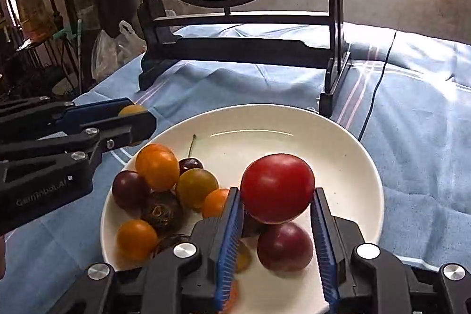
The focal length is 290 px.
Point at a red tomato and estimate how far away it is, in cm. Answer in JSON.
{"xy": [279, 181], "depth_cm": 11.1}
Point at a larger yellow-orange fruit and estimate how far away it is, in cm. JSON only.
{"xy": [156, 162], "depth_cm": 24.5}
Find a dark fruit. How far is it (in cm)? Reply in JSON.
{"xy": [130, 190], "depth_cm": 23.7}
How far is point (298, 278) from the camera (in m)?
0.198
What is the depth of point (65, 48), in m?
1.680
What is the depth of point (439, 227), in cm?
21.8
